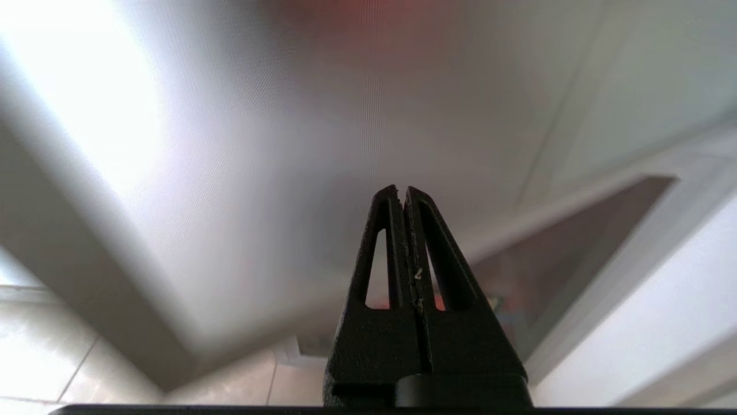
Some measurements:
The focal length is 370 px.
Question: Identify whichever of the point at 77,396 and the point at 528,261 lies farther from the camera.
Answer: point at 77,396

Question: Identify whichever of the point at 710,319 and the point at 635,258 lies farther from the camera.
Answer: point at 635,258

Question: Identify whichever of the point at 549,342 and the point at 676,268 lies farther from the camera.
Answer: point at 549,342

Question: Please report the distance between the lens and the point at 718,238. (in millimetres) Digits only.
Answer: 486

Question: How much distance lies between the point at 676,268 and the point at 635,258, point to point in millimetres? Digits only.
Answer: 51

